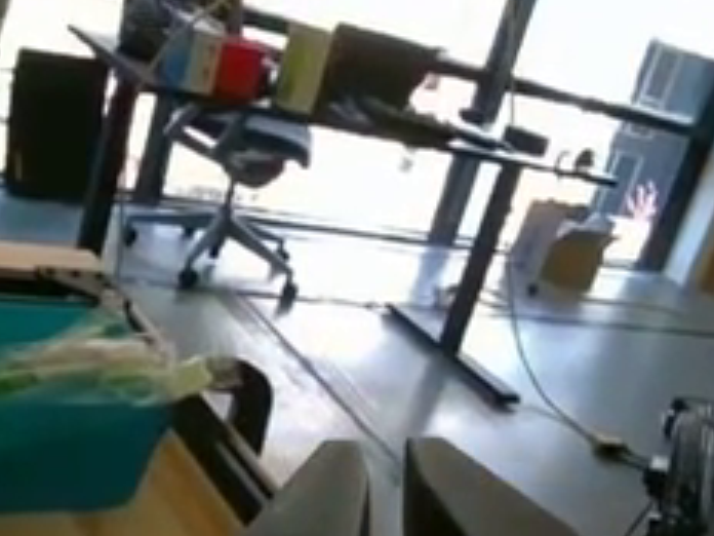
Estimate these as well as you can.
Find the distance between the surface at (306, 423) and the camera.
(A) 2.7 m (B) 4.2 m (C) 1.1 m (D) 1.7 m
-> A
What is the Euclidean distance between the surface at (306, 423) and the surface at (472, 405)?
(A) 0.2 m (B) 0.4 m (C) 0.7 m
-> C
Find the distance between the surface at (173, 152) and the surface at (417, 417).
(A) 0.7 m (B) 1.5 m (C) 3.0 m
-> B
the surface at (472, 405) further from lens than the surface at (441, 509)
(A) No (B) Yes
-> B
